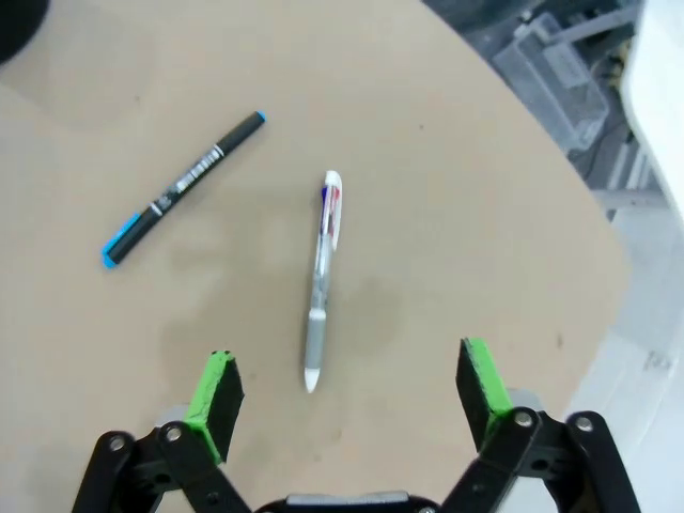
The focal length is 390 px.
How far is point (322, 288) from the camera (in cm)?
25.0
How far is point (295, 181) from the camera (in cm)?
24.6
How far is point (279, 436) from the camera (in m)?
0.255
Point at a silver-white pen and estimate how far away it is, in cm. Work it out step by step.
Location: (323, 278)
Edge pixels: (309, 392), (335, 171)
Apparent size = √((335 - 309)² + (392 - 171)²) = 223 px
Physical size ≈ 14.8 cm
Distance from the camera = focal length · physical size / apparent size = 390 · 14.8 / 223 = 25.9 cm
